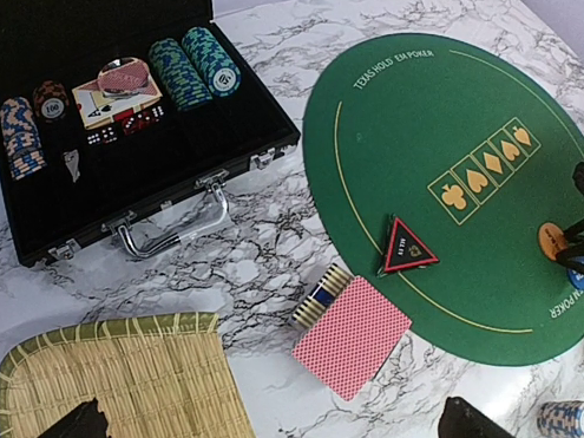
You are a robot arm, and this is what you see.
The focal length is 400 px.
**Question:** If you covered the left half of this photo with your hand, would most of the black case at (39, 6) still be visible?
**Answer:** No

**Question:** If the photo were rotated a quarter turn clockwise, would the dark red-edged triangle at (408, 252) end up nearer the bottom or top?
**Answer:** Bottom

**Question:** If someone blew on the dark red-edged triangle at (408, 252) from the side facing away from the middle of the photo, which way would it drift in the image, left or right?
**Answer:** Left

